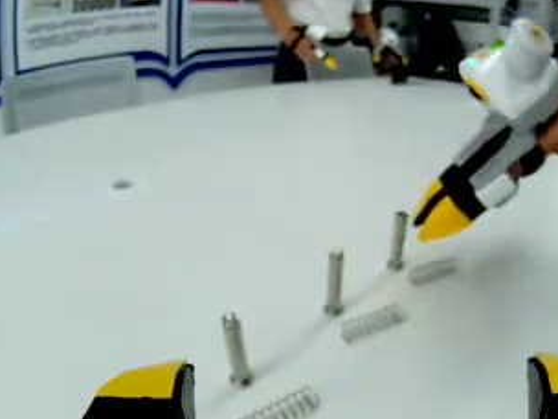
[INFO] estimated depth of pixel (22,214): 47.0 centimeters
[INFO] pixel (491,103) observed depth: 26.6 centimeters
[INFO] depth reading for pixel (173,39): 220.8 centimeters
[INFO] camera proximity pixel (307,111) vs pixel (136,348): Pixel (136,348)
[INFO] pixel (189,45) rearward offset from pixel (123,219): 182.8 centimeters
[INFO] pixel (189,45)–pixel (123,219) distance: 214.2 centimeters
